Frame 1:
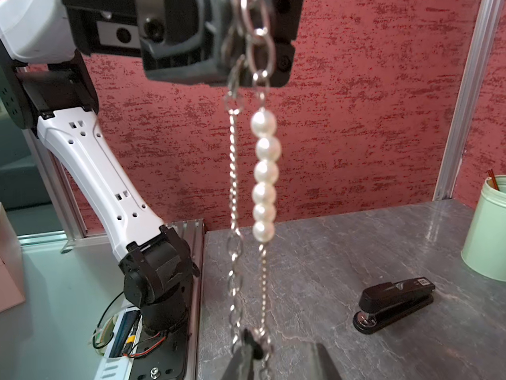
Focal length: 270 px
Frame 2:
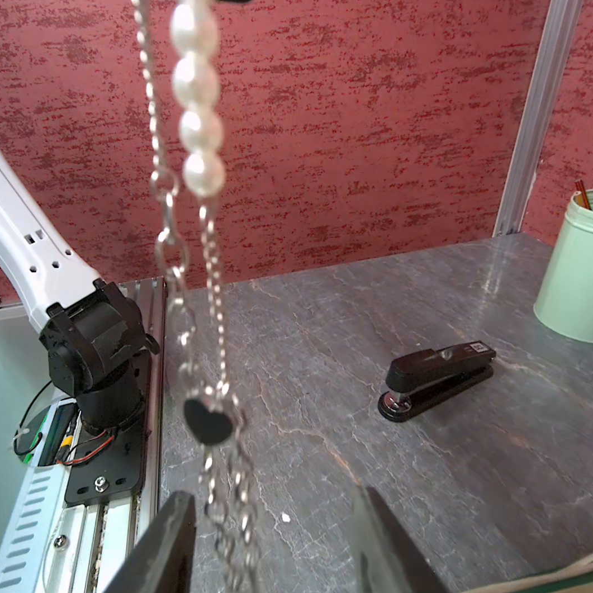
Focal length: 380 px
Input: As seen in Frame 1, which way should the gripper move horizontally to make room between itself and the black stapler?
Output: left
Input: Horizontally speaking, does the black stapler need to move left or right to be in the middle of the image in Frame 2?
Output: left
